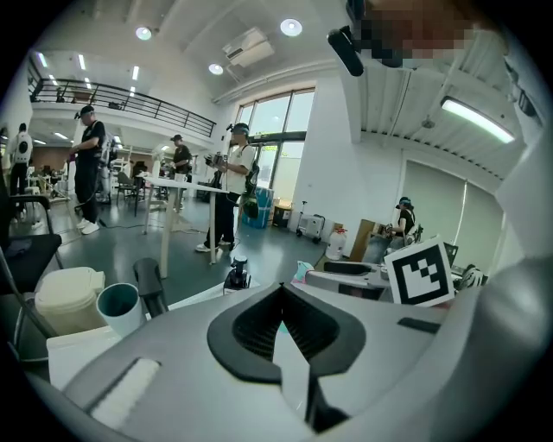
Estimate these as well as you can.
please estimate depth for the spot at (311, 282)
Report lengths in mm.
About 178 millimetres

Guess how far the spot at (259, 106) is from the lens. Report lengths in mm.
About 3925 millimetres

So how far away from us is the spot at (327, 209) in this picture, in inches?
About 109.4 inches

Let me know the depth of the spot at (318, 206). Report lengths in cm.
About 287.6 centimetres

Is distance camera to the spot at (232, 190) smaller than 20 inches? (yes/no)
No

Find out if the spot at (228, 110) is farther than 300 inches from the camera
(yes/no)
No

